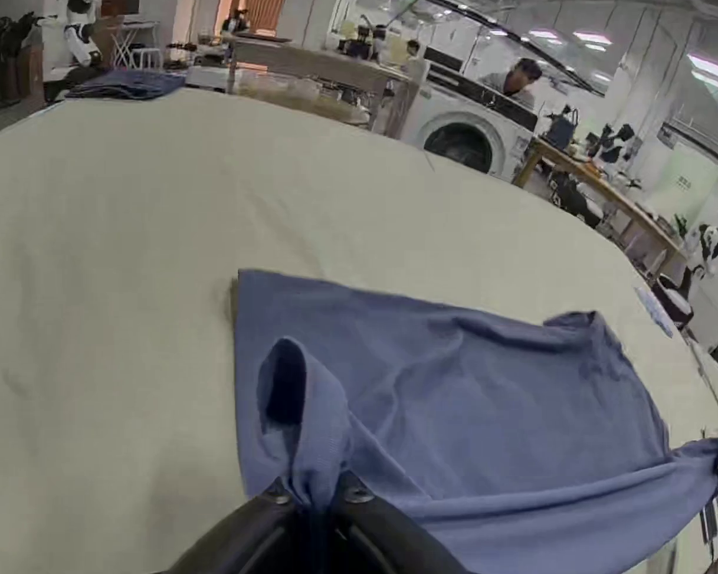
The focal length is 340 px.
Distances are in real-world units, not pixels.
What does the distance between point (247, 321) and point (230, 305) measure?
2.5 cm

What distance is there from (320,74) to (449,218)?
119.1 centimetres

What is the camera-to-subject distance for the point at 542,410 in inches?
13.07

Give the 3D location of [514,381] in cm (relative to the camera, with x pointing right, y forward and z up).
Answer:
(17.8, 34.7, -10.1)

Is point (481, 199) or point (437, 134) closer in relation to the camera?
point (481, 199)

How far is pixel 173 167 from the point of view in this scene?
0.422 m

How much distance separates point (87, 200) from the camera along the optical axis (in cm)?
30.9

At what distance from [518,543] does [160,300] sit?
341mm

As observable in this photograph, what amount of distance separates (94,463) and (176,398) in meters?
0.075

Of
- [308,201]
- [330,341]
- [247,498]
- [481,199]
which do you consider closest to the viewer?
[247,498]

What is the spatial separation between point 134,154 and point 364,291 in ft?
1.366

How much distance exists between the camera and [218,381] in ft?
0.739

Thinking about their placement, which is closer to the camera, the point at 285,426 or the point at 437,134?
the point at 285,426

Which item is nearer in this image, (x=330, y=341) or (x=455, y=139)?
(x=330, y=341)

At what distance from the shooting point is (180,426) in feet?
0.621

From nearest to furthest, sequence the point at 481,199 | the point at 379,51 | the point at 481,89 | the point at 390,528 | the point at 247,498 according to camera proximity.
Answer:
the point at 390,528 → the point at 247,498 → the point at 481,199 → the point at 481,89 → the point at 379,51

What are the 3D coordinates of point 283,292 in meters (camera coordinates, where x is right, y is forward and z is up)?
(-0.070, 0.308, -0.005)

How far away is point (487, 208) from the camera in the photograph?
29.31 inches

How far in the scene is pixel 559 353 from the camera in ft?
1.353

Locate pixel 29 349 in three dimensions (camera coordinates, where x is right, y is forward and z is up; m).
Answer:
(-0.250, 0.169, -0.040)

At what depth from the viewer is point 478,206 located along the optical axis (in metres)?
0.728

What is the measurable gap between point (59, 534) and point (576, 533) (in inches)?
14.54

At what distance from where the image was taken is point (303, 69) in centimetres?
134.2
